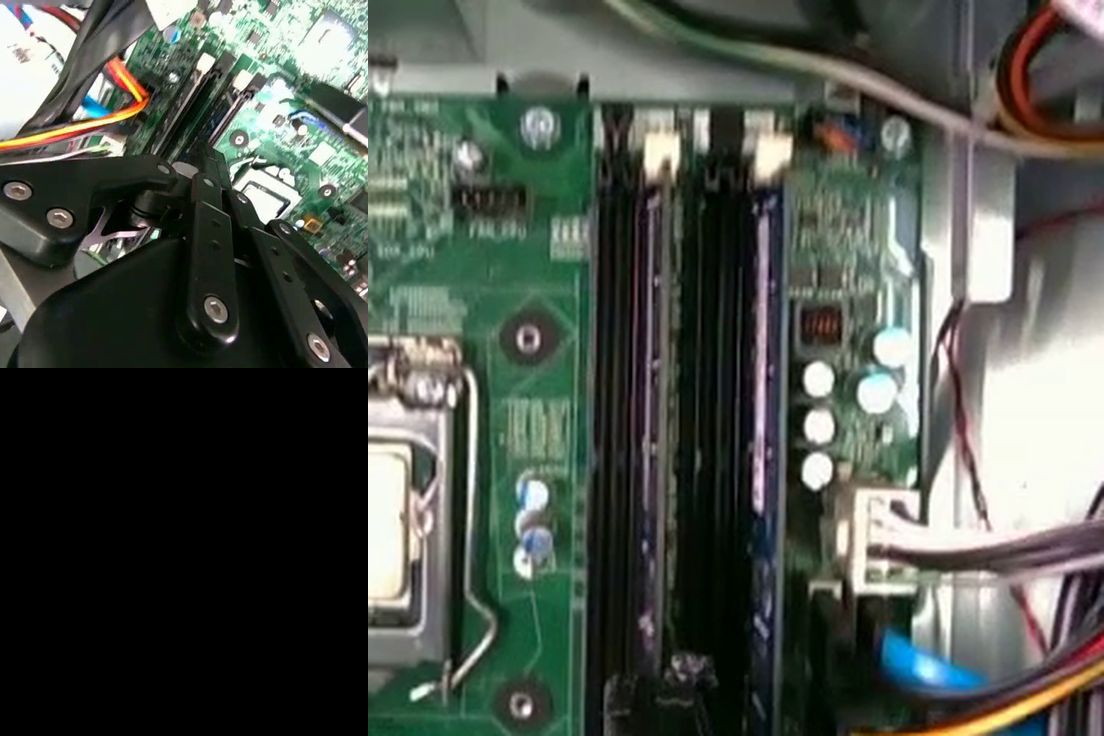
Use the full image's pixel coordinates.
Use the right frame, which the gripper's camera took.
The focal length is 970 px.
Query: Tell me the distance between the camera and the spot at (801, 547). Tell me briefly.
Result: The depth is 20.3 cm.
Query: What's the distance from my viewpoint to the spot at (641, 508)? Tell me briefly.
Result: It's about 19.5 cm away.
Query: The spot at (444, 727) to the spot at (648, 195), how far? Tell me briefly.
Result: I'd say 11.6 cm.
